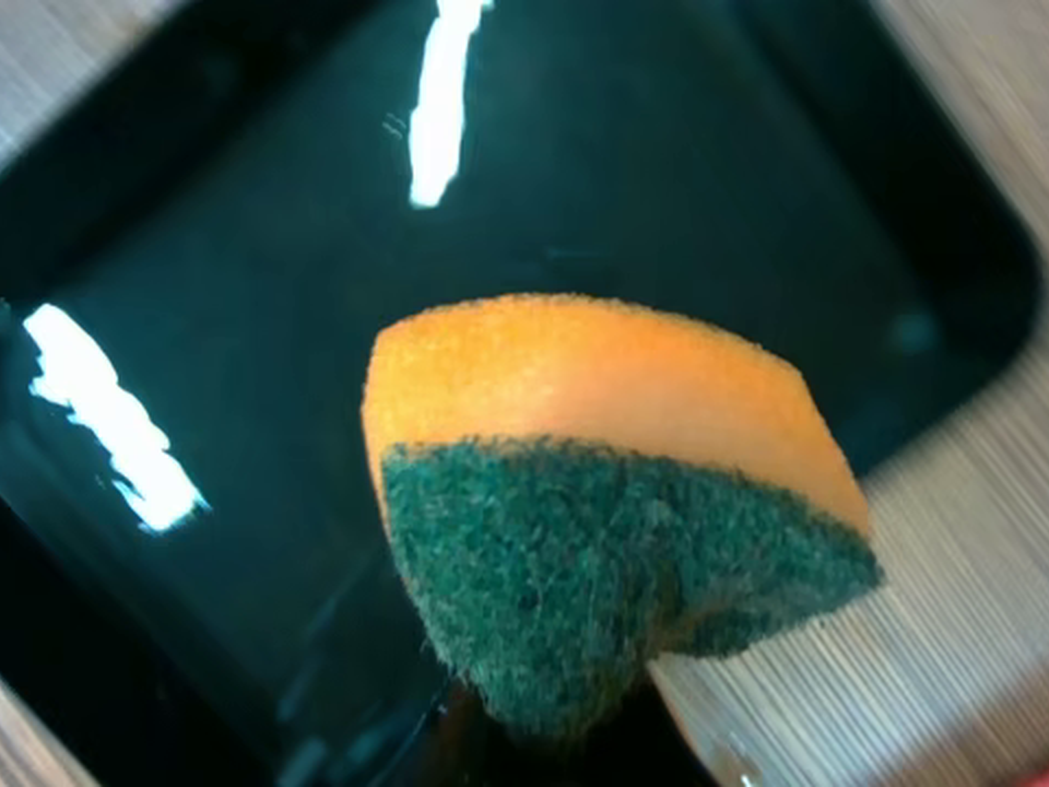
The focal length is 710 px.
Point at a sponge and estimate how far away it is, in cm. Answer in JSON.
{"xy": [623, 503], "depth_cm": 6.8}
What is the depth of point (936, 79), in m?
0.195
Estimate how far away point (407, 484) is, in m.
0.071
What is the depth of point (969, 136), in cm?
19.6
